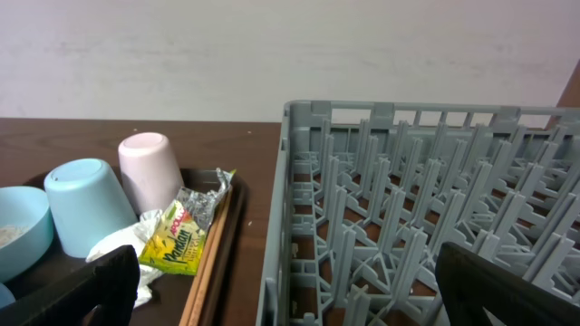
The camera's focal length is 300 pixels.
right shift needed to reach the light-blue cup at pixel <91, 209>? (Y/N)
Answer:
N.
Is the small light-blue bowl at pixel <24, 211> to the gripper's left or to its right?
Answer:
Left.
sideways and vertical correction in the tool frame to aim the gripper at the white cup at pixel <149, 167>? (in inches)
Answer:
Left: 6.2 inches, then down: 2.9 inches.
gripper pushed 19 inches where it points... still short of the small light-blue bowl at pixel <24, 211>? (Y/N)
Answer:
N.
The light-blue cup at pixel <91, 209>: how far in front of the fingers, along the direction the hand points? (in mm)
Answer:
About 165 millimeters.
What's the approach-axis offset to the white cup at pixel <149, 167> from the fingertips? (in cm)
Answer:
About 22.6 centimeters.
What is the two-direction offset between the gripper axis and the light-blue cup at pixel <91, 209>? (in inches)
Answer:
Left: 7.5 inches, then down: 3.5 inches.
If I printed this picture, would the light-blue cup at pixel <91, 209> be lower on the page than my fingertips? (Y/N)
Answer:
N.
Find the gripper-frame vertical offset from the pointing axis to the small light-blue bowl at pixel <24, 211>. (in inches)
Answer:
Down: 4.7 inches.
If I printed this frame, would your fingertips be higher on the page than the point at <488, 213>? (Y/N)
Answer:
N.
